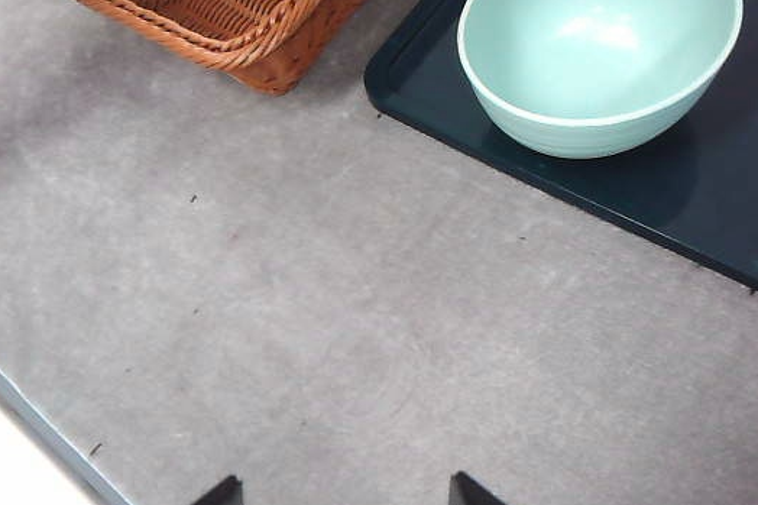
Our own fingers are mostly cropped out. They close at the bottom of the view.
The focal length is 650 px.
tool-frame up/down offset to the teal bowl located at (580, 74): up 7.7 cm
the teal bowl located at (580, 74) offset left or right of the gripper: right 12.6 cm
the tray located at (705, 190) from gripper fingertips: 26.9 cm
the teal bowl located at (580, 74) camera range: 34.8 cm
